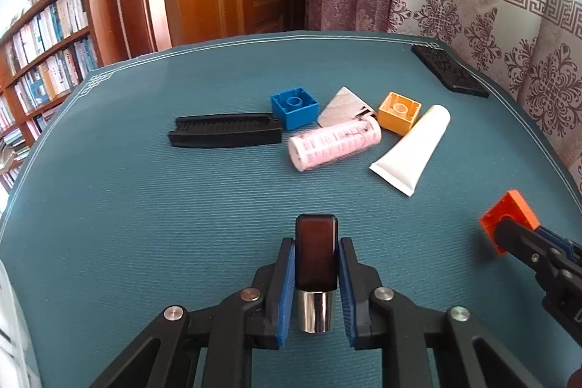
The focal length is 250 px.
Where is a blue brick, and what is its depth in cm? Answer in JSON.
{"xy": [294, 106], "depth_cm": 20.9}
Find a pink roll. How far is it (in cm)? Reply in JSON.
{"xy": [316, 147], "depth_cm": 17.7}
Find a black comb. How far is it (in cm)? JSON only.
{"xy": [227, 130], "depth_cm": 19.7}
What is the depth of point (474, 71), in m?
0.36
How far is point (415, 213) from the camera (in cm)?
16.9
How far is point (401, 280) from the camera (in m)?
0.14
